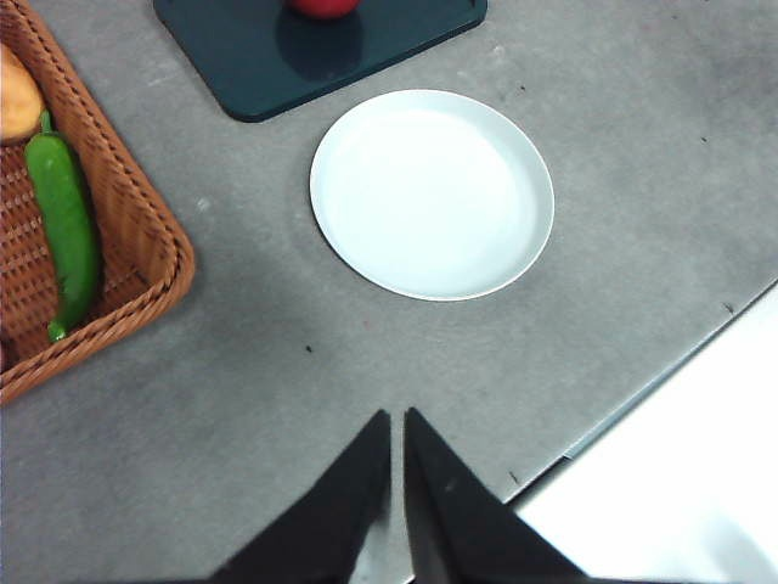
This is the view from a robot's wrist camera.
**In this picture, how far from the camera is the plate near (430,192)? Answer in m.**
Maybe 0.432 m.

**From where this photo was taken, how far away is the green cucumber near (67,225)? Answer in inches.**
Approximately 13.8 in.

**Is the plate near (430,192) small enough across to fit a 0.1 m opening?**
No

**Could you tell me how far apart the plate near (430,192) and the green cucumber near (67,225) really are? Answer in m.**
roughly 0.251 m

